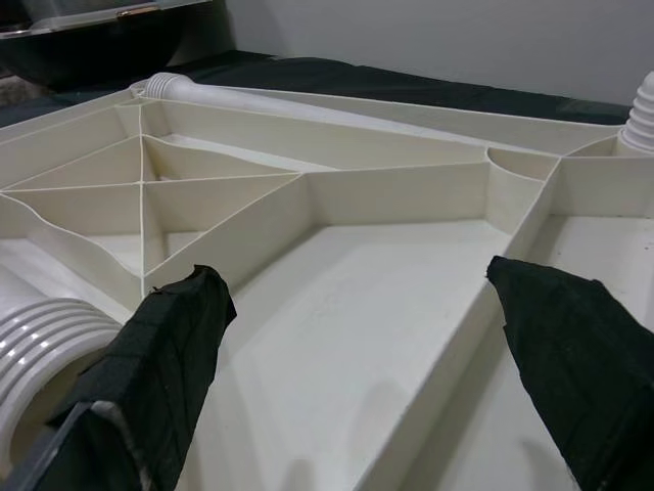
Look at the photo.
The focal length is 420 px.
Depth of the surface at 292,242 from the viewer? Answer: Close to 9.1 inches.
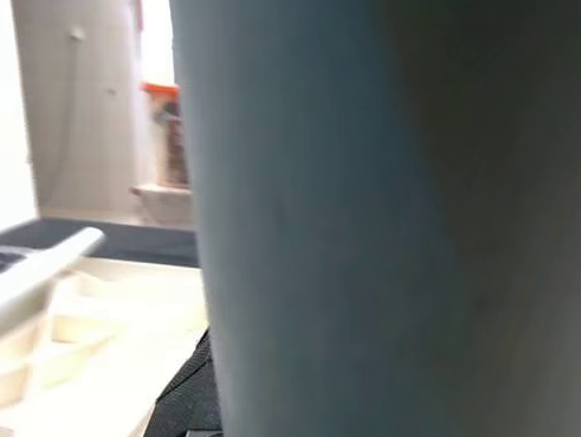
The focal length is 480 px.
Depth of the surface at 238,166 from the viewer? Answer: Close to 1.9 inches.
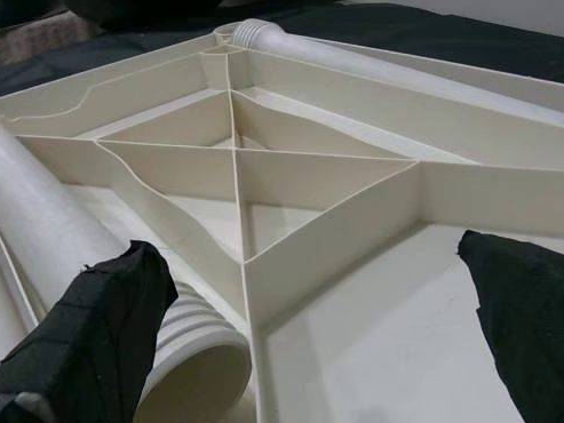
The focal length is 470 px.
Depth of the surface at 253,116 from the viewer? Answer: Close to 12.5 inches.
